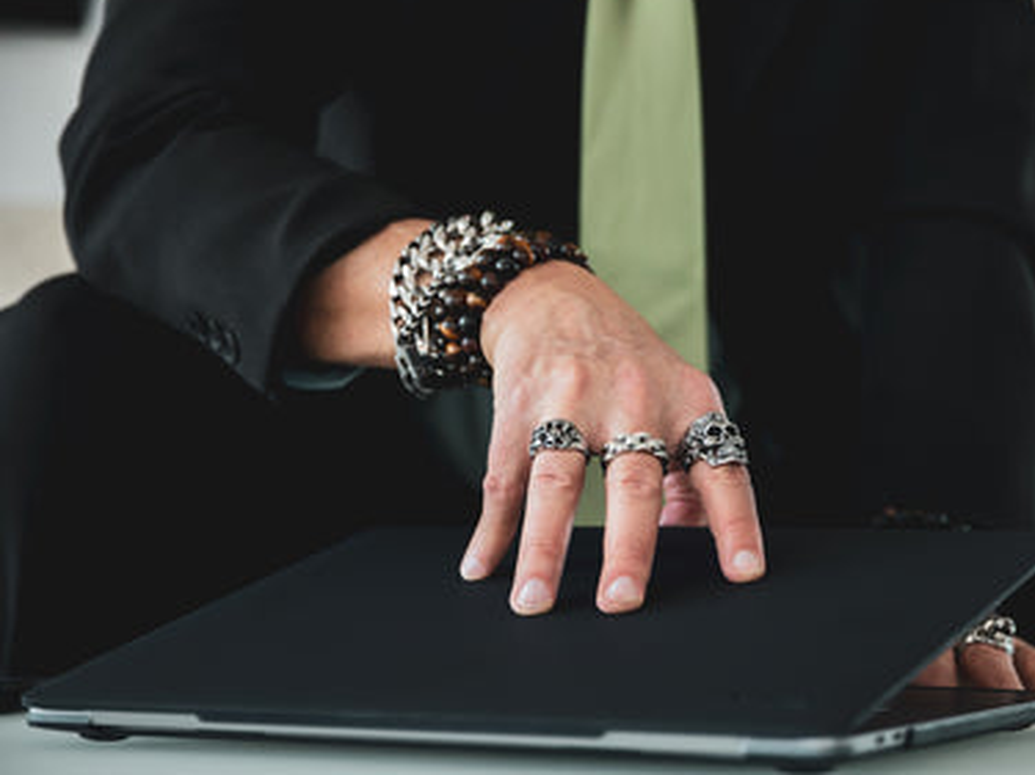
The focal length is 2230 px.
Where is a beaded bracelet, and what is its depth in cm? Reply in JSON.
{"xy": [459, 296], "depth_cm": 91.2}
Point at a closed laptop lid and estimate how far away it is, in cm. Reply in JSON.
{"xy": [564, 660], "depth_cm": 71.4}
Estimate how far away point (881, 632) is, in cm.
71.3
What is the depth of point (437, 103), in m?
1.251
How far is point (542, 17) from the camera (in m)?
1.251
